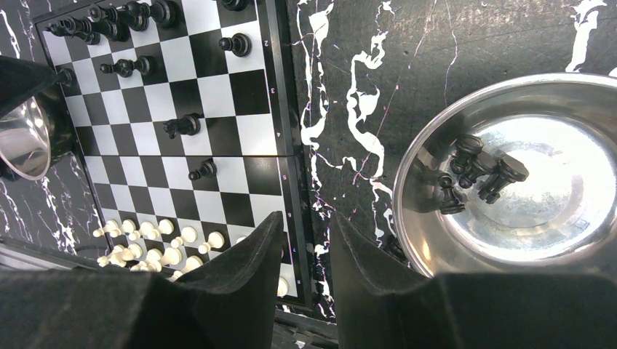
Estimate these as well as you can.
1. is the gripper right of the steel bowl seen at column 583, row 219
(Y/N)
N
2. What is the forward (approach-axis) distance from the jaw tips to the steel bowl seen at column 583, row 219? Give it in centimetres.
1.8 centimetres
